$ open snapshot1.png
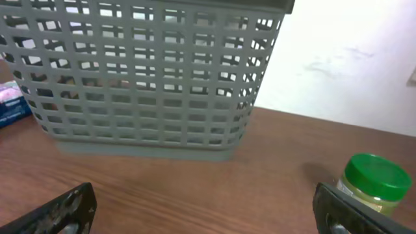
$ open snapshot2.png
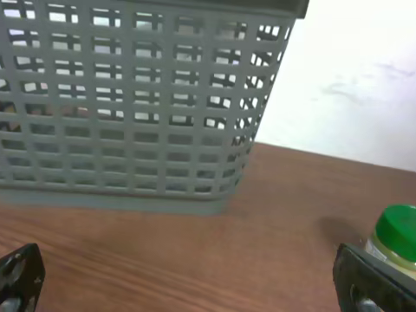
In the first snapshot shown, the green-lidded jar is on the right.
